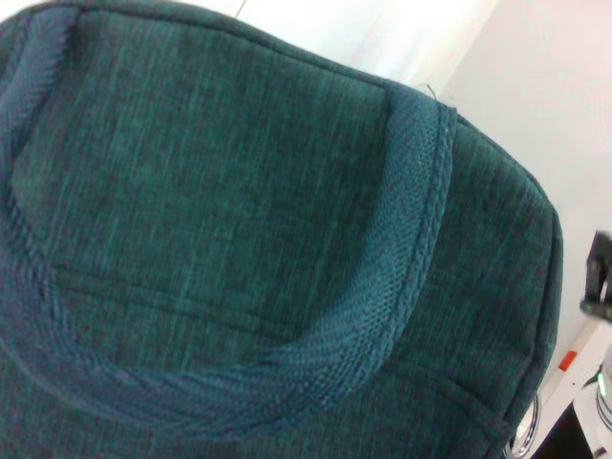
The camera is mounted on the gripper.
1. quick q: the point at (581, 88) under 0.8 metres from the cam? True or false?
False.
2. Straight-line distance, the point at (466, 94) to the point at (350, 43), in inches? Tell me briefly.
As the crow flies, the point at (466, 94) to the point at (350, 43) is 24.8 inches.
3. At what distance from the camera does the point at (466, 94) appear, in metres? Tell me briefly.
The distance from the camera to the point at (466, 94) is 1.402 metres.
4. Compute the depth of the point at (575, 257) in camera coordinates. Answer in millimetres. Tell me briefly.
The point at (575, 257) lies at roughly 1347 millimetres from the camera.
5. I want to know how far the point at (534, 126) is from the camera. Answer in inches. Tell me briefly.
The z-distance from the camera to the point at (534, 126) is 54.3 inches.
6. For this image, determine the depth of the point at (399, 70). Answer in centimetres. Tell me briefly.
In camera coordinates, the point at (399, 70) has a depth of 108.9 centimetres.
